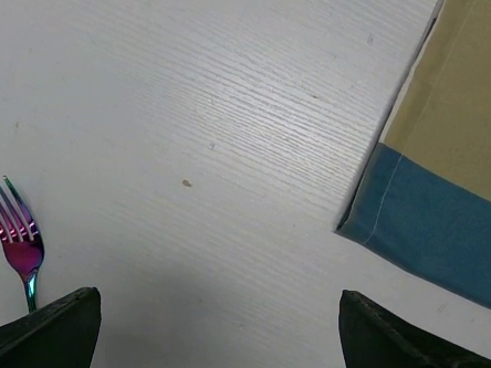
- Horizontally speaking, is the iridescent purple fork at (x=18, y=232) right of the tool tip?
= No
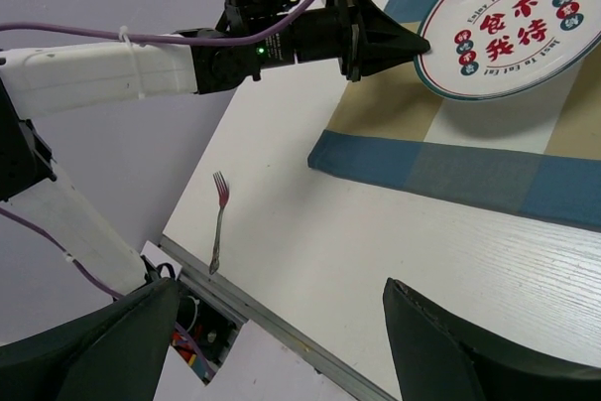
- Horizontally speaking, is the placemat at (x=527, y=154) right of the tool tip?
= Yes
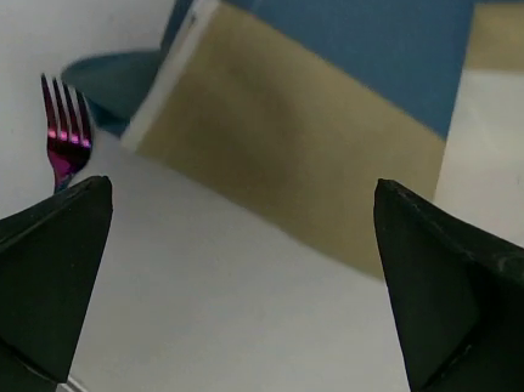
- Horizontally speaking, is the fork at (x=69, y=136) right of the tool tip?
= No
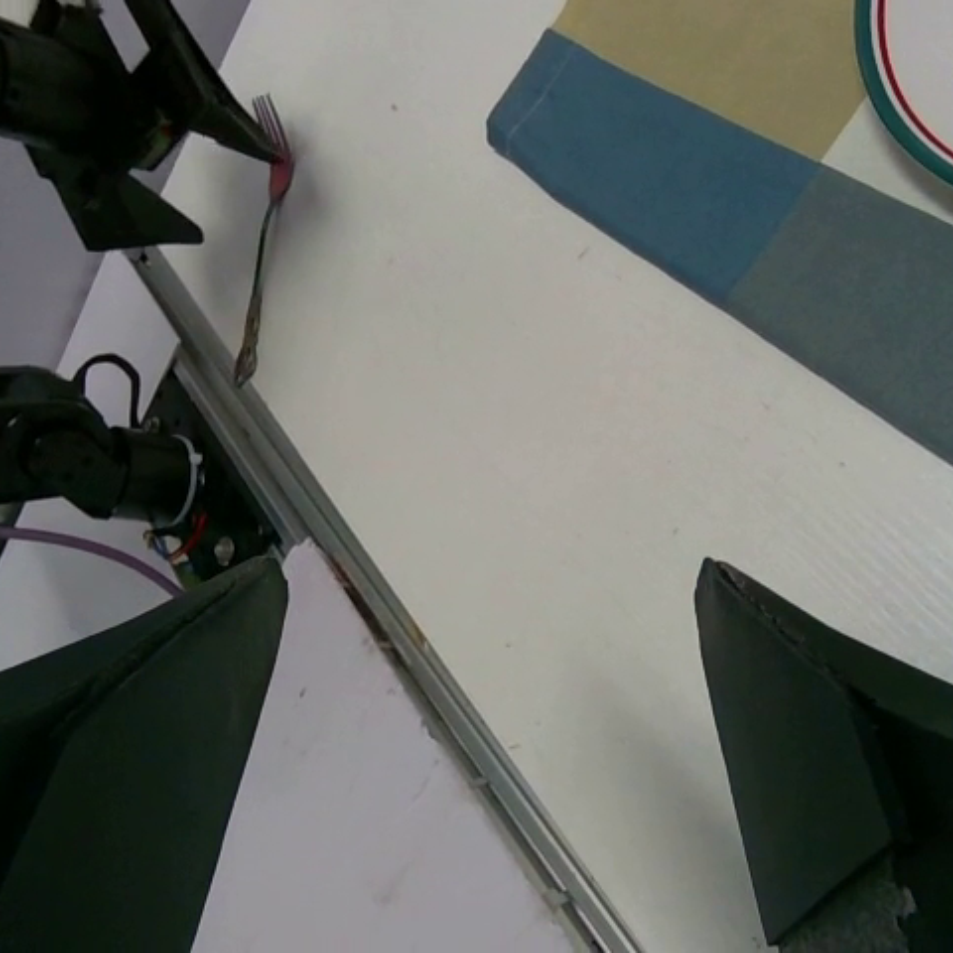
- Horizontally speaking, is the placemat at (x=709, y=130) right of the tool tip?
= Yes
